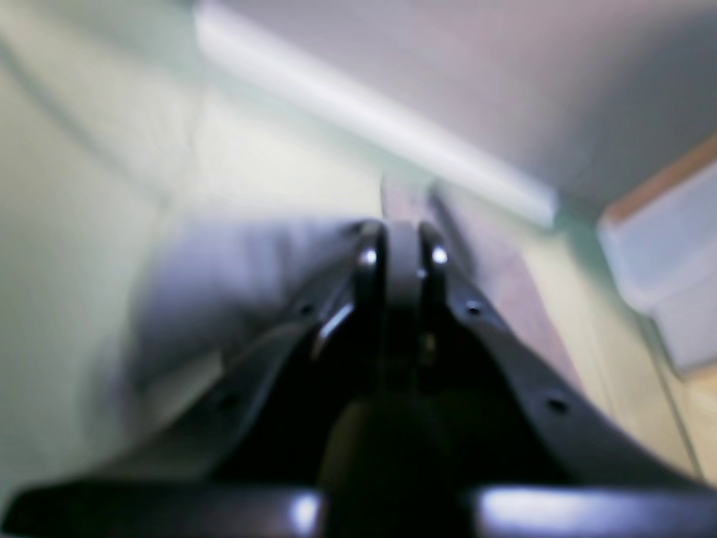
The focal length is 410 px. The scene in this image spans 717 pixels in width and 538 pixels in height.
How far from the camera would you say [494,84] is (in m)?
0.493

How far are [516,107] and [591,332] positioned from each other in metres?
0.305

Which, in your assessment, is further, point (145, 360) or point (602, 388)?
point (602, 388)

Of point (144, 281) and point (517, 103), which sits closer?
point (144, 281)

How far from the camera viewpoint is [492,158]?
0.576 meters

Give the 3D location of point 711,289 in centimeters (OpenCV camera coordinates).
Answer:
(48.9, 2.8, 52.0)

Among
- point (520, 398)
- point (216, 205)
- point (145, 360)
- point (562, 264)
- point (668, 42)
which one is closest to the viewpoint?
point (520, 398)

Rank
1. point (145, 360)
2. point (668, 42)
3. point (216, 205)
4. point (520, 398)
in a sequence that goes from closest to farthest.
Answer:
point (520, 398) < point (145, 360) < point (216, 205) < point (668, 42)

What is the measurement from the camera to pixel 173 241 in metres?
0.317

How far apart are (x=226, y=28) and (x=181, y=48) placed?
6.3 cm

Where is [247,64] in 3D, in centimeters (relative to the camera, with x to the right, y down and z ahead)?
(-12.2, -22.8, 46.6)

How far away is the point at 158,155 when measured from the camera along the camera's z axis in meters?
0.351

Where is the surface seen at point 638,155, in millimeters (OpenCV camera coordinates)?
(402, -162, 549)

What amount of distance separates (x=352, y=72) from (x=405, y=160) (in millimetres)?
123

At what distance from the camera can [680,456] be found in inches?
17.31

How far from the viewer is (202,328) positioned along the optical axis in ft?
0.953

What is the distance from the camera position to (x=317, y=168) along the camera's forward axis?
0.426 metres

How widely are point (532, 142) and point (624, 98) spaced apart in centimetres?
11.9

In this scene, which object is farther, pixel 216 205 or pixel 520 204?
pixel 520 204

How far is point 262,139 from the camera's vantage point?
0.413m

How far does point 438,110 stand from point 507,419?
52.3 cm

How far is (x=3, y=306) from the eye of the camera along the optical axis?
251mm

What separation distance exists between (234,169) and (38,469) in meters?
0.255
